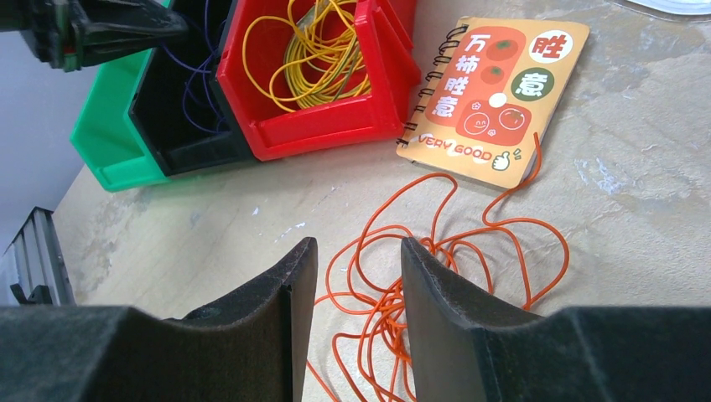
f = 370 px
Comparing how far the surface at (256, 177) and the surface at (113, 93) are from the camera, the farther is the surface at (113, 93).
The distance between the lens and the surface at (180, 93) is 346 millimeters.
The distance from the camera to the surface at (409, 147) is 229 millimeters.
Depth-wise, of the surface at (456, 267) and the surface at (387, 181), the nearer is the surface at (456, 267).
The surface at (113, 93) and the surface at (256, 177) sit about 229 millimeters from each other.
